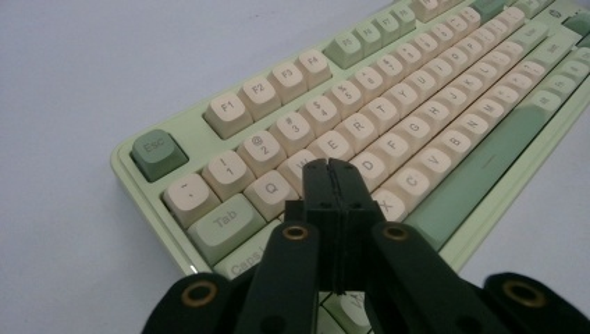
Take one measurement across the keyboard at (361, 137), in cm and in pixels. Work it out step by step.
True size ≈ 24.6 cm
Endpoints: (116, 148), (568, 129)
Size in pixels = √((568 - 116)² + (148 - 129)²) = 452 px
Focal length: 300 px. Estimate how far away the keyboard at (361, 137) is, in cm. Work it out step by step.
Distance = focal length · true size / size in pixels = 300 · 24.6 / 452 = 16.3 cm
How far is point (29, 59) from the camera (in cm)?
21.0
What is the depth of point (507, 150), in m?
0.15
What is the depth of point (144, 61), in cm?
21.6
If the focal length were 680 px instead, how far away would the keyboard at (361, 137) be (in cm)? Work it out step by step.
Distance = focal length · true size / size in pixels = 680 · 24.6 / 452 = 37.0 cm
